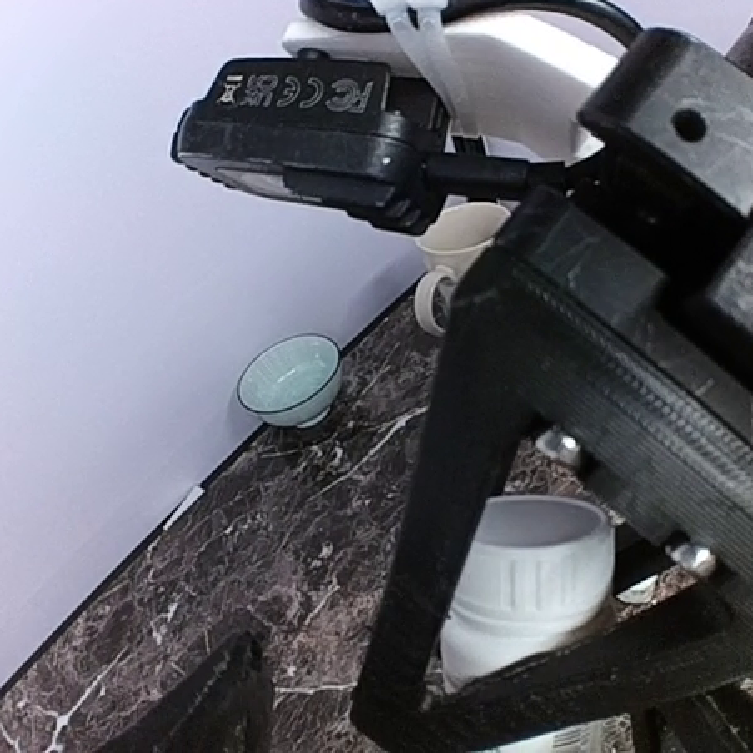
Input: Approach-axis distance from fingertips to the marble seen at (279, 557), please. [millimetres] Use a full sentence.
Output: Along the tool axis, the marble seen at (279, 557) sits beyond the tool tip by 288 millimetres.
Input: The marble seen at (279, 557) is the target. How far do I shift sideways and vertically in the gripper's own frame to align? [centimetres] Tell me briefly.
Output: Go 14.1 centimetres to the left and 26.0 centimetres down.
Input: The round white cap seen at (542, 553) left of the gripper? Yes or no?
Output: No
